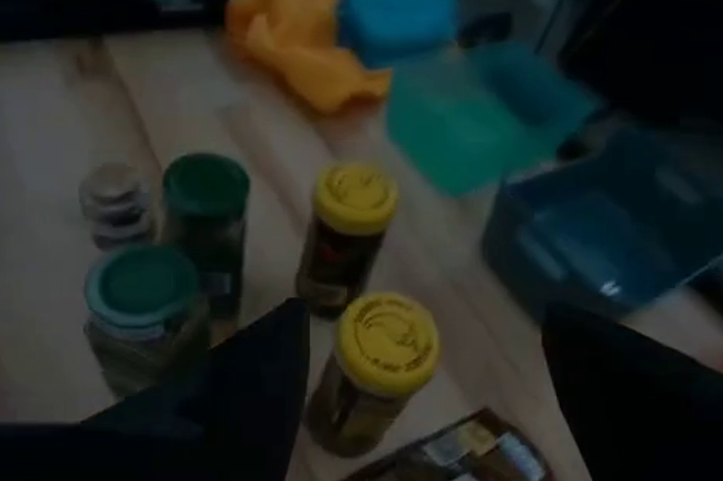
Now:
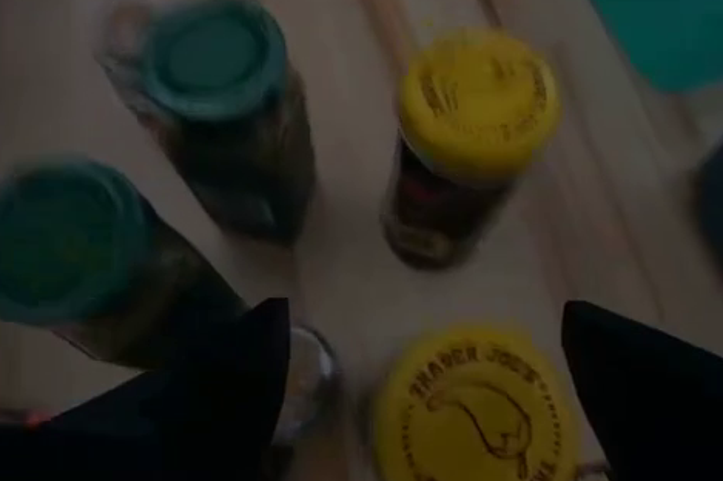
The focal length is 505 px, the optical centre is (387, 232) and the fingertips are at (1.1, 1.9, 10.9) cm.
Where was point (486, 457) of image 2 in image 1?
[397, 345]
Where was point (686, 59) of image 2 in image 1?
[459, 175]
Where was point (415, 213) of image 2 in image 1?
[327, 270]
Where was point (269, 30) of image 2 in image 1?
[232, 167]
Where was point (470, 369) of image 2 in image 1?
[380, 309]
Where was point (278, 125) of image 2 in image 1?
[239, 226]
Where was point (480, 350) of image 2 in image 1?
[382, 301]
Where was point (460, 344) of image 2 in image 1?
[373, 299]
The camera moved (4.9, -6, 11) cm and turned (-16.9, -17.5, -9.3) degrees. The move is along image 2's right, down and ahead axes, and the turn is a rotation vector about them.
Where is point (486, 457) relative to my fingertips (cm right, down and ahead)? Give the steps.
In image 1: (397, 345)
Lens distortion: small
Without the rotation = (397, 345) rotated by (16.9, 17.5, 9.3) degrees = (549, 209)
Parallax in y = 209 - 457 = -248 px
Pixels from centre = 209 - 232 = -23 px
Depth = (focal length × move down - pixels from centre × move ahead) / parallax = (505 × (-6) - (-23) × 11) / (-248) = (-3030 - (-253)) / (-248) = -2777 / (-248) = 11.2 cm
Right of the camera = (x - centre x) × depth / focal length = (486 - 387) × 11.2 / 505 = 2.2 cm
Down from the camera = (y - centre y) × depth / focal length = (457 - 232) × 11.2 / 505 = 5.0 cm
Offset = (right, down, depth) - fingertips = (2.2, 5.0, 11.2) - (1.1, 1.9, 10.9) = (1.1, 3.1, 0.3) cm
Would the fingertips close on that exact spot? no
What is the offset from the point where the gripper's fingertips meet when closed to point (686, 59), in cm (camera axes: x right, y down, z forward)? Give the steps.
In image 1: (459, 175)
Lens distortion: small, but there's too little parallax to triangulate reliably
Estimated depth ≈ 28.5 cm
Right of the camera ≈ 17.1 cm
Down from the camera ≈ -9.9 cm
Offset = (right, down, depth) - fingertips = (17.1, -9.9, 28.5) - (1.1, 1.9, 10.9) = (16.0, -11.8, 17.6) cm
Would the fingertips close on that exact spot? no
